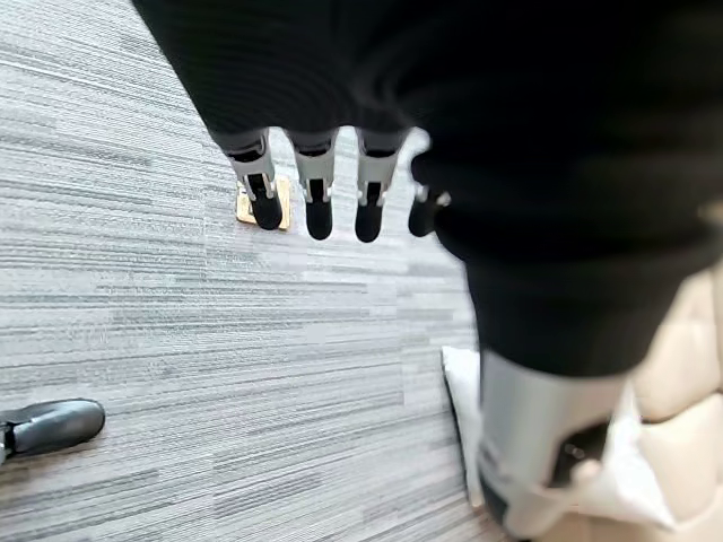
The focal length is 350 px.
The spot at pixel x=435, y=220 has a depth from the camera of 74 millimeters.
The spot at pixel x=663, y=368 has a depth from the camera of 799 millimeters.
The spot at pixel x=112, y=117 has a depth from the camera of 571 millimeters.
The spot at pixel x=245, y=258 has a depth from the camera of 668 millimeters.
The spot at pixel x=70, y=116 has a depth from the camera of 543 millimeters.
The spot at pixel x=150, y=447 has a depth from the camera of 568 millimeters.
